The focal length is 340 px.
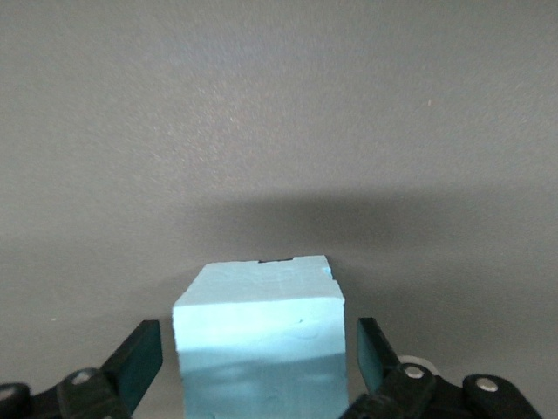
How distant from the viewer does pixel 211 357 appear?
117 millimetres

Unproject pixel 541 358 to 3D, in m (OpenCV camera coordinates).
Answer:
(0.136, 0.076, 0.175)

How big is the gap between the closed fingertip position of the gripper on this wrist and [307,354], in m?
0.053

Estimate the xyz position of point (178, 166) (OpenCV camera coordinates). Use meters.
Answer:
(-0.050, -0.023, 0.163)

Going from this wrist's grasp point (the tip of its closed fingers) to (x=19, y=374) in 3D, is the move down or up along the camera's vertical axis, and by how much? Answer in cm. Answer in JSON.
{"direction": "down", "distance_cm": 2.2}

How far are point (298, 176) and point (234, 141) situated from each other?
0.115 ft

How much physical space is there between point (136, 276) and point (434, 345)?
0.514 ft

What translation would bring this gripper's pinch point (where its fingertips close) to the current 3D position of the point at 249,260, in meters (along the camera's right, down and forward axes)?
(-0.006, -0.039, 0.004)

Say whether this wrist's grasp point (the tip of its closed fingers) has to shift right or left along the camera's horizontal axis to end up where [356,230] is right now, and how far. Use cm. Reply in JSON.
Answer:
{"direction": "right", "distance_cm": 4.7}

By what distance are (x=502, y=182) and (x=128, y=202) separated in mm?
183

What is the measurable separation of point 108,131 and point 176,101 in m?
0.036

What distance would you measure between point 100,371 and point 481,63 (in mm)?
202

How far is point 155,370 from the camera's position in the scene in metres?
0.144

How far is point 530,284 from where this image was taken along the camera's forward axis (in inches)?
6.70

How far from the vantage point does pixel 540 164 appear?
0.163m

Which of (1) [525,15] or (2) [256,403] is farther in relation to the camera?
(1) [525,15]

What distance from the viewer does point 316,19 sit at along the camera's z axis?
0.155 m

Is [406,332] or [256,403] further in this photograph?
[406,332]

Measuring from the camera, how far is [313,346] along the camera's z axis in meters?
0.117

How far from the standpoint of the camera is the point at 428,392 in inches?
3.79

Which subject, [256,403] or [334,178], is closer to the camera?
[256,403]

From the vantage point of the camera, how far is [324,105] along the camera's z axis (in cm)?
16.0

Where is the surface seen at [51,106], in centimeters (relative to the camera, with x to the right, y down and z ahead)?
(-10.9, -5.1, 15.9)

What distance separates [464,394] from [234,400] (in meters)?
0.075

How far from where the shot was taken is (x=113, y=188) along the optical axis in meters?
0.164
